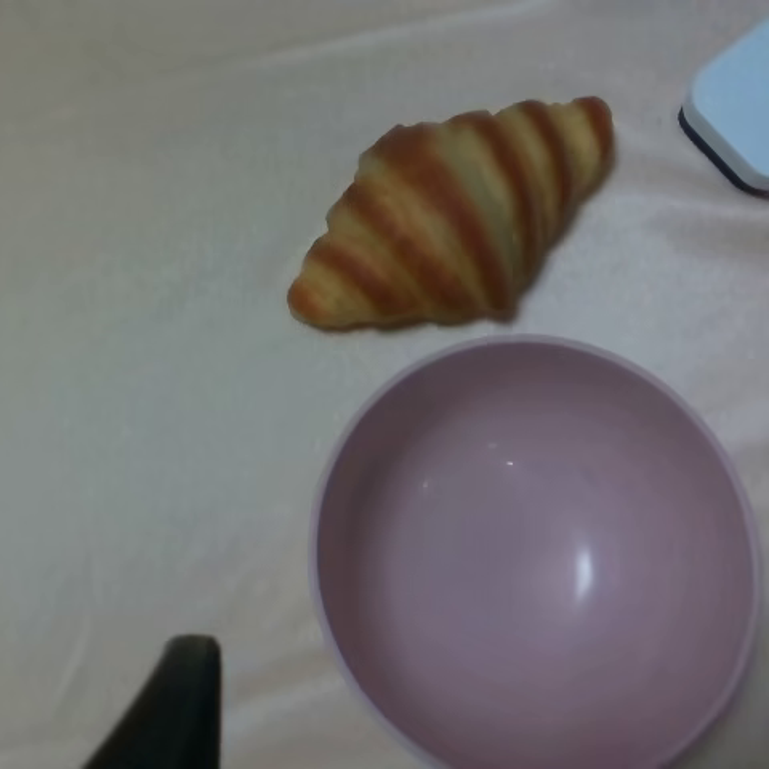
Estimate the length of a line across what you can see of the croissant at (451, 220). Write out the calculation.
Physical size ≈ 7.9 cm
Edges: (438, 124), (465, 322)
Size in the image = sqrt((465 - 438)^2 + (322 - 124)^2) = 200 px
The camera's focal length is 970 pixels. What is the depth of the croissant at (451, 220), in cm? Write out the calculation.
Distance from the camera = focal length * physical size / size in the image = 970 * 7.9 / 200 = 38.3 cm
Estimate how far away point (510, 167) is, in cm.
37.5
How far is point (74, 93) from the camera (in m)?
0.428
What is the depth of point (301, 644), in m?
0.371
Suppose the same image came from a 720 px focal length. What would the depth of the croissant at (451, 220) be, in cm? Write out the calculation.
Distance from the camera = focal length * physical size / size in the image = 720 * 7.9 / 200 = 28.4 cm
